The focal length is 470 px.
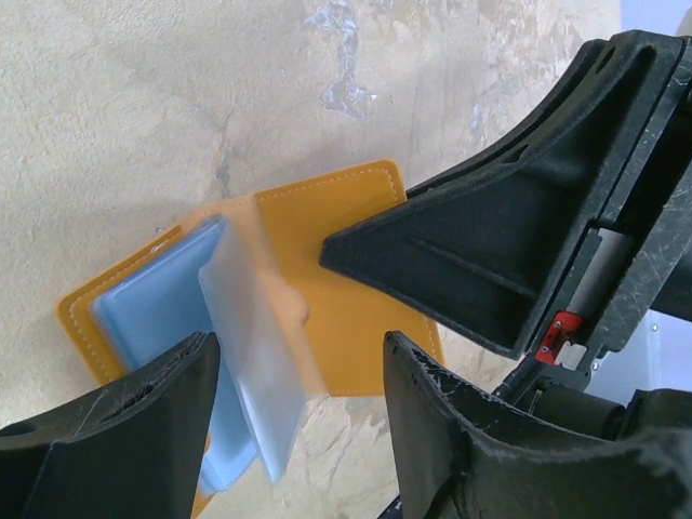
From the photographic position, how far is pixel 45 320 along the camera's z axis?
0.523 feet

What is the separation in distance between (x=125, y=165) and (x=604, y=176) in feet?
0.527

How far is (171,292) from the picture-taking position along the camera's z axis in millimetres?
149

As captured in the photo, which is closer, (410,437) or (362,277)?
(410,437)

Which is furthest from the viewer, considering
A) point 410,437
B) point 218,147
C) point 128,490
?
point 218,147

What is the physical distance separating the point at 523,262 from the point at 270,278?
3.81 inches

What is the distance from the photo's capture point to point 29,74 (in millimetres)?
149

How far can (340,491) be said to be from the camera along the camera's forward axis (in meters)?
0.268

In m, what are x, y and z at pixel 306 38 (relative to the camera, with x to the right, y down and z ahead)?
(-0.019, -0.104, 0.218)

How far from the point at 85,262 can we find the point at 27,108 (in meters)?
0.055

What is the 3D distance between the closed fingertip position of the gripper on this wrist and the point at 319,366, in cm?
6.4

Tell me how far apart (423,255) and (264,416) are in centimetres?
8.0

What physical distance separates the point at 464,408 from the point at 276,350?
0.110 metres

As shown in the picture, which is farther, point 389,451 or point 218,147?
point 389,451

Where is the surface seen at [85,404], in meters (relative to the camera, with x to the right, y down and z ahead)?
(-0.048, 0.027, 0.082)

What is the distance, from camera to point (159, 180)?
181mm

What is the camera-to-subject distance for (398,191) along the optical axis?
170 mm

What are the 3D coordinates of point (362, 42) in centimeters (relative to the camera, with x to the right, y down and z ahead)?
(0.8, -11.2, 24.1)

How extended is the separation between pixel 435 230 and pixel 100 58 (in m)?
0.134

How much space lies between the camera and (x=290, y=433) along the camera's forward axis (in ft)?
0.589

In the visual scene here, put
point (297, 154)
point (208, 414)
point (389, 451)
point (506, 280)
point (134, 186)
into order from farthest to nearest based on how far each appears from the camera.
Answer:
1. point (389, 451)
2. point (297, 154)
3. point (134, 186)
4. point (506, 280)
5. point (208, 414)

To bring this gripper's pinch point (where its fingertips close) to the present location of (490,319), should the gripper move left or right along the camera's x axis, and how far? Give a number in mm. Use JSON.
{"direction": "right", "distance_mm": 65}

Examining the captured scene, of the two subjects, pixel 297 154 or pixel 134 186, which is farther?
pixel 297 154

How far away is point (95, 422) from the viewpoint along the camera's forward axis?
7.3 centimetres

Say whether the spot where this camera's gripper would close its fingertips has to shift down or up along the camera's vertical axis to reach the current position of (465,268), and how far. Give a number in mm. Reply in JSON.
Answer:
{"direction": "up", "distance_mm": 23}

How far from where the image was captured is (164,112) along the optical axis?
0.588 ft

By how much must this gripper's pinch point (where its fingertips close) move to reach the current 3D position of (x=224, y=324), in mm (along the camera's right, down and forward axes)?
(-25, -5, 1)
